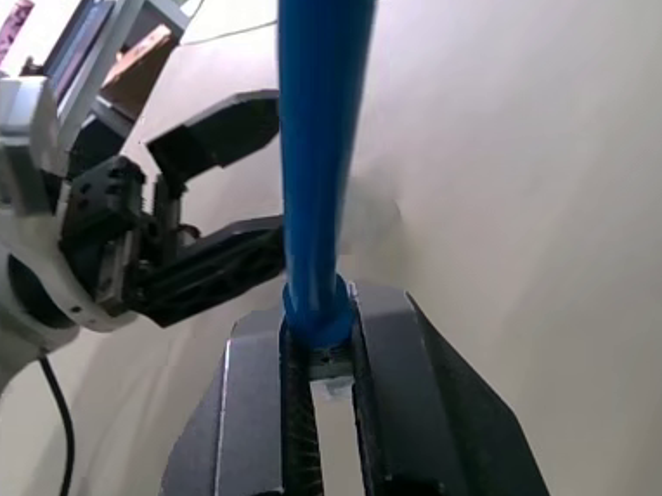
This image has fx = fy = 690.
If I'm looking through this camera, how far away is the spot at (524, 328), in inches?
7.9 inches.

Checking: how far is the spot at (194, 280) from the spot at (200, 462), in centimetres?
18.2 centimetres.

